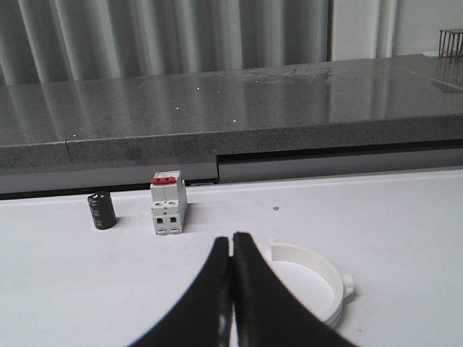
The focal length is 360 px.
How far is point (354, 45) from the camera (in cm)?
102.2
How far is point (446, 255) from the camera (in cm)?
39.8
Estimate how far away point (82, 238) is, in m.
0.48
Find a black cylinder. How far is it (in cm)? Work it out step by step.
Position in the image: (100, 202)
Edge pixels: (97, 192), (107, 227)
Size in the image = sqrt((107 - 97)**2 + (227 - 192)**2) = 36 px
Physical size ~ 5.1 cm
Distance = focal length * physical size / size in the image = 360 * 5.1 / 36 = 51.0 cm
